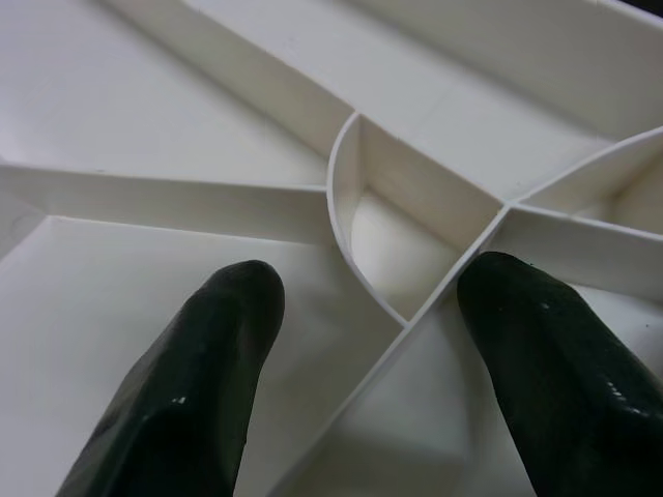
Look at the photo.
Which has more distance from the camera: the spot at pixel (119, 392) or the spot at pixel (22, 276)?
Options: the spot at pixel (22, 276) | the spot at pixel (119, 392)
the spot at pixel (22, 276)
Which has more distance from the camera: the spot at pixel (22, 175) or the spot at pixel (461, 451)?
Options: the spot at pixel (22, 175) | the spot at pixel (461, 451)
the spot at pixel (22, 175)
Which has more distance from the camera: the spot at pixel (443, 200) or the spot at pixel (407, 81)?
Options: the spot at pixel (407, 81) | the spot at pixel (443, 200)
the spot at pixel (407, 81)
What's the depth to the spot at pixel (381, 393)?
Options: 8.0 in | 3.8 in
3.8 in
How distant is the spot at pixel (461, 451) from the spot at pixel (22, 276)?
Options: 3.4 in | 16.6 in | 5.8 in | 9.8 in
5.8 in
